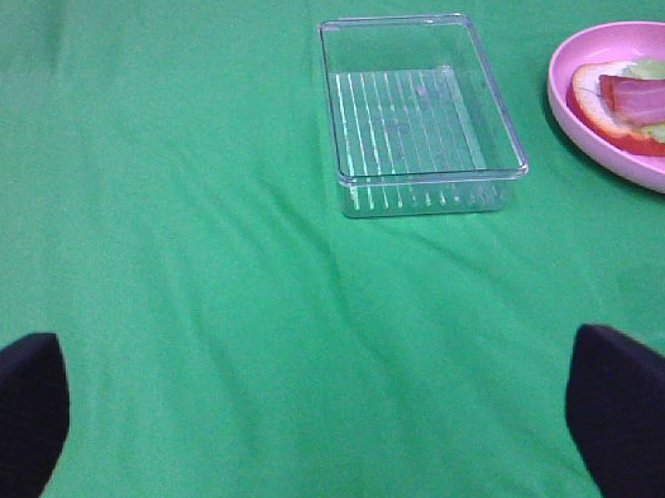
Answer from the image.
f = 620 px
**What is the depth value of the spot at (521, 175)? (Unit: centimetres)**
43.9 cm.

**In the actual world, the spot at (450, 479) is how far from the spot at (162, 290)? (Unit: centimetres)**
21.6 cm.

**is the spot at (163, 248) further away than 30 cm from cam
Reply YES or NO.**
YES.

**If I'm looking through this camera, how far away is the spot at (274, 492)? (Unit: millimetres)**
351 mm.

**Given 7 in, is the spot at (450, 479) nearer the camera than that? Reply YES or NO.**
NO.

